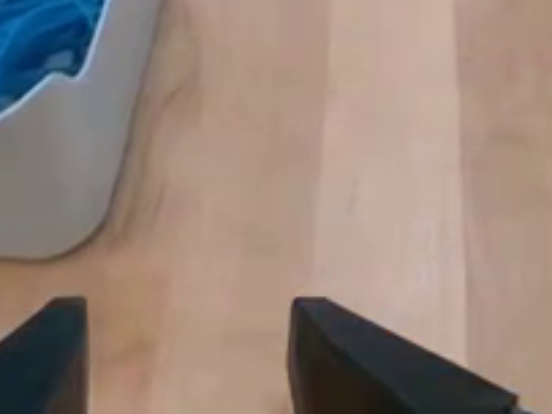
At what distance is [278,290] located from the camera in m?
0.29

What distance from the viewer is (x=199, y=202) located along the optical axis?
1.045 ft

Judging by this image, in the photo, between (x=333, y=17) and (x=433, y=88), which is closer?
(x=433, y=88)

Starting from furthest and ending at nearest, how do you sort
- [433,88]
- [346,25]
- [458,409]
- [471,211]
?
[346,25] > [433,88] > [471,211] > [458,409]

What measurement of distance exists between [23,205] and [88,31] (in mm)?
89

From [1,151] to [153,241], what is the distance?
7.4 centimetres

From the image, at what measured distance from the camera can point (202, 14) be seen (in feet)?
1.24

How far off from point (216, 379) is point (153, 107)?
0.12m

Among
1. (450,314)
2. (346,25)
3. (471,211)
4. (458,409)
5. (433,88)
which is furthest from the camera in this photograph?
(346,25)

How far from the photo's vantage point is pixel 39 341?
0.09m

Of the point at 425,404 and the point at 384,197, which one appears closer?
the point at 425,404

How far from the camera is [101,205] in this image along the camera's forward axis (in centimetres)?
31.2

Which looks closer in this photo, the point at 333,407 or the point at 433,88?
the point at 333,407

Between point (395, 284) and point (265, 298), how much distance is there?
41 mm

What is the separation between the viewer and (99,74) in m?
0.29

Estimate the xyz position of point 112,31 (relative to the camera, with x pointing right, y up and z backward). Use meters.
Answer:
(-0.059, 0.063, -0.310)

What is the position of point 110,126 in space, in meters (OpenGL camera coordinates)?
(-0.060, 0.029, -0.313)

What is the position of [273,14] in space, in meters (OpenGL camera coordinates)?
(-0.003, 0.080, -0.370)

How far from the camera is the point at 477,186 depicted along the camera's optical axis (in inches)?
12.10

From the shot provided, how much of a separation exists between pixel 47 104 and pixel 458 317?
13.9 cm

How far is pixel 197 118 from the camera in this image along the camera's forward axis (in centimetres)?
34.2

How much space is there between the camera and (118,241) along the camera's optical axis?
1.027ft

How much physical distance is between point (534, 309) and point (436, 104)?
86 millimetres
